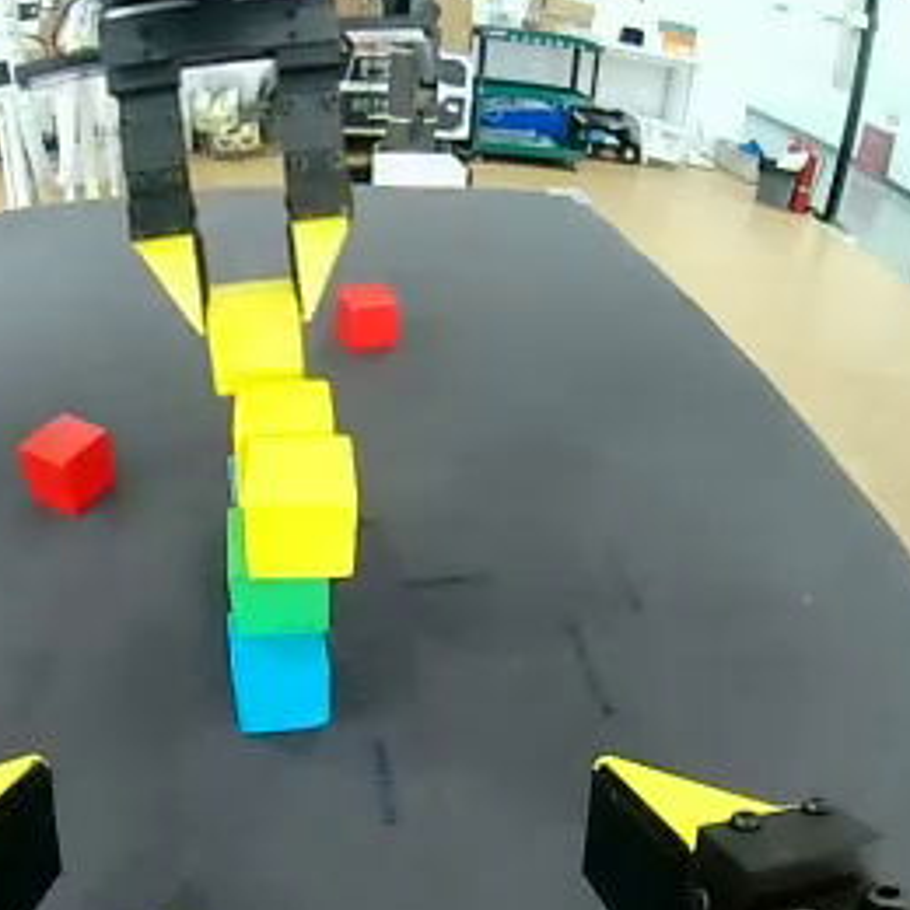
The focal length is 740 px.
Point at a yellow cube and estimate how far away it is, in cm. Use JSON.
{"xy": [299, 484], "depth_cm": 20.0}
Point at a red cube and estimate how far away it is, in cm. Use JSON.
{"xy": [64, 456], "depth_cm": 30.5}
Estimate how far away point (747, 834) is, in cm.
6.6
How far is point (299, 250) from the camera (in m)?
0.231
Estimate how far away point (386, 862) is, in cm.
20.6
